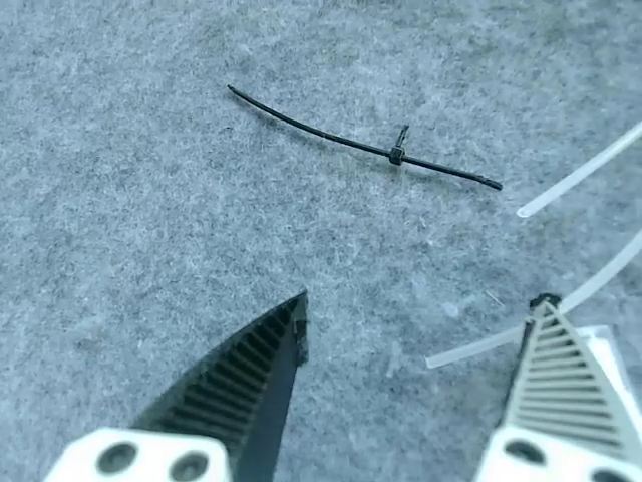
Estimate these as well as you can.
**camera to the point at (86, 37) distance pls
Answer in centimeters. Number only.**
21.3

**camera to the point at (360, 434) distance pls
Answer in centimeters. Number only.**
13.5

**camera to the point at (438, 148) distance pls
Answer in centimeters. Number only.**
15.0

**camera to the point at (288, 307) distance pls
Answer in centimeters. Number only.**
12.4

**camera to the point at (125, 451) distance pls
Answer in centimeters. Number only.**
7.6

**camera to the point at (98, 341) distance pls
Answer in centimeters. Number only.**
16.9

